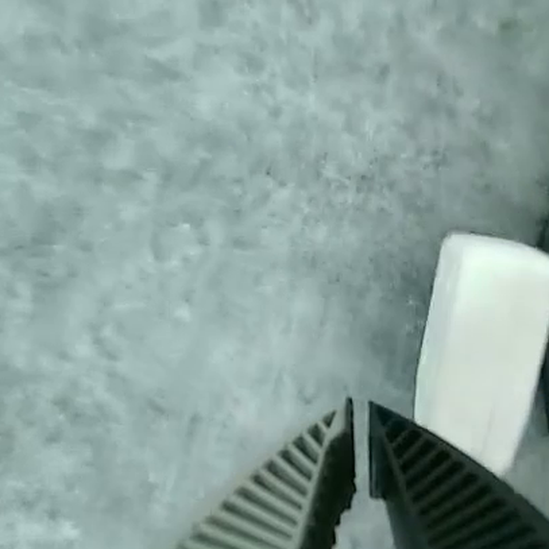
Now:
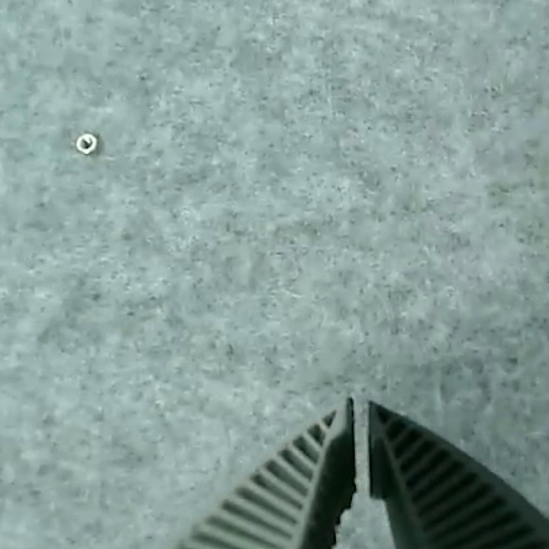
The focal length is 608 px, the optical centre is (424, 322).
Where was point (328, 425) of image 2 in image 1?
on the gripper
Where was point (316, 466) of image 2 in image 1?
on the gripper
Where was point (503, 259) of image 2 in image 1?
[224, 88]
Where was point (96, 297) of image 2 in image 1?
out of view
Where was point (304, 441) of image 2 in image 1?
on the gripper
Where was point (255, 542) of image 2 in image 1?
on the gripper
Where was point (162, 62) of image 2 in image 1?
out of view
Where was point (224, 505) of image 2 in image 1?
on the gripper
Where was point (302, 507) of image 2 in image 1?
on the gripper
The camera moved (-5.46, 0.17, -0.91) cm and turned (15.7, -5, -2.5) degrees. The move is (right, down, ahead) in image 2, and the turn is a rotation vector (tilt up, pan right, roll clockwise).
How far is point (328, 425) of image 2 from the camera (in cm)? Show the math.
In image 1: it moves with the camera, so can't triangulate
Depth ≈ 11.8 cm
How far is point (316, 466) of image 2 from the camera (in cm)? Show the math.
In image 1: it moves with the camera, so can't triangulate
Depth ≈ 10.5 cm
